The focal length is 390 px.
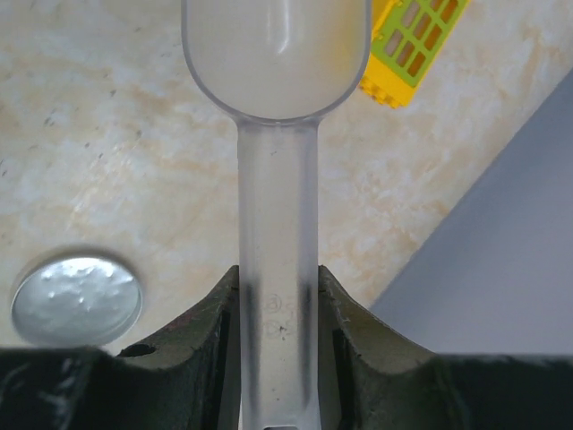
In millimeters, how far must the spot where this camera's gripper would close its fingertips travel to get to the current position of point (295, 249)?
26

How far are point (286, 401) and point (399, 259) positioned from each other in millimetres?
335

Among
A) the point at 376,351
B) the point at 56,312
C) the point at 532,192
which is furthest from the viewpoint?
the point at 532,192

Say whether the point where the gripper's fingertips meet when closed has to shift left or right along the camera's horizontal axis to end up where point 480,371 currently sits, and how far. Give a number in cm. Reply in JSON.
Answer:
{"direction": "right", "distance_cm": 1.8}

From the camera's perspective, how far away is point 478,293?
1.413 feet

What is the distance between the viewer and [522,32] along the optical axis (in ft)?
1.20

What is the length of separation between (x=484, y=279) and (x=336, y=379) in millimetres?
424

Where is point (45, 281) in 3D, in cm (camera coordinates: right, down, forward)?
(-16.7, 4.6, 26.8)

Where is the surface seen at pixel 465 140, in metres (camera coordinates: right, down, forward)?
(0.185, -0.077, 0.397)

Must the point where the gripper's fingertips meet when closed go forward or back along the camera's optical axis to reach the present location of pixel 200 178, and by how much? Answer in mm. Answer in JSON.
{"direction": "forward", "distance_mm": 142}

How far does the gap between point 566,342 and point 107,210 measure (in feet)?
1.36

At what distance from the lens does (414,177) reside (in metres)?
0.39

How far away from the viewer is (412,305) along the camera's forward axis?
46.7 centimetres

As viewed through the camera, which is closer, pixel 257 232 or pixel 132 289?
pixel 257 232

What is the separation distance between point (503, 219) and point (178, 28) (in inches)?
15.95

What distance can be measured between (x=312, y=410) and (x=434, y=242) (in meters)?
0.36

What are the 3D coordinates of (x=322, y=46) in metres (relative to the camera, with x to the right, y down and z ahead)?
(0.011, -0.049, 0.112)

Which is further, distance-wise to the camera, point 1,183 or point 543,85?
point 543,85

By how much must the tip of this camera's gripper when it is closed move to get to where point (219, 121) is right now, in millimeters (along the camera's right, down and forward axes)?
(-46, -88, 129)

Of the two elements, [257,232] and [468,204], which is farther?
[468,204]

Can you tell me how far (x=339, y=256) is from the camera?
390 mm

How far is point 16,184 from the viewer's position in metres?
0.24

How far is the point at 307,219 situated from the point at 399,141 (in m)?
0.26

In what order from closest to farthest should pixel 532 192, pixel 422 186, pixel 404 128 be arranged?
pixel 404 128 → pixel 422 186 → pixel 532 192

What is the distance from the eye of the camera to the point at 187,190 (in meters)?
0.29

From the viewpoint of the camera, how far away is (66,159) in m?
0.25

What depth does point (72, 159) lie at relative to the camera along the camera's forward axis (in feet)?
0.81
